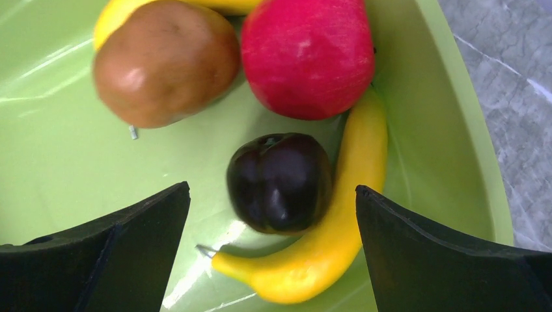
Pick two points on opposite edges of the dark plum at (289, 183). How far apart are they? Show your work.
Real span ≈ 6.0 cm
Opposite edges: (227, 183), (332, 183)
Span in the image = 332 - 227 = 105 px
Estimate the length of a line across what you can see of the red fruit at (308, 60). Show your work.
Real span ≈ 6.7 cm
Opposite edges: (243, 60), (374, 60)
Span in the image = 374 - 243 = 131 px
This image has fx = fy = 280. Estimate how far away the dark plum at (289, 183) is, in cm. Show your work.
Depth = focal length × real span / span in the image = 280 × 6.0 / 105 = 16.0 cm
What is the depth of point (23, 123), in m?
0.22
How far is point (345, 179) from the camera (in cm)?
17.1
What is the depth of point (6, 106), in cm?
22.0
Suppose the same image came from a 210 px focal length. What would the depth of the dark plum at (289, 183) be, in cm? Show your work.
Depth = focal length × real span / span in the image = 210 × 6.0 / 105 = 12.0 cm
